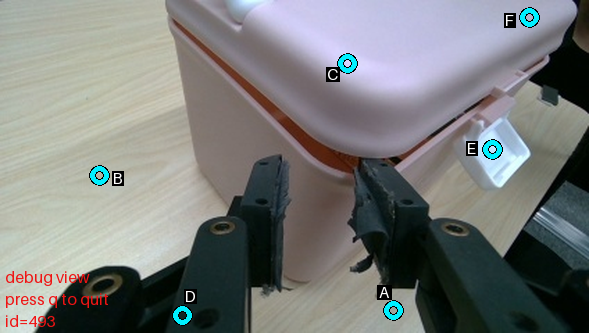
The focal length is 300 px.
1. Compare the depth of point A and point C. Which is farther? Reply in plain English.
That's point A.
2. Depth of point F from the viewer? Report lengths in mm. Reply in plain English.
Its depth is about 156 mm.
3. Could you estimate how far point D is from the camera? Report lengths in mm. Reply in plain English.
48 mm.
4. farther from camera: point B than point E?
Yep.
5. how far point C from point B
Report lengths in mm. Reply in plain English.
Best guess: 234 mm.
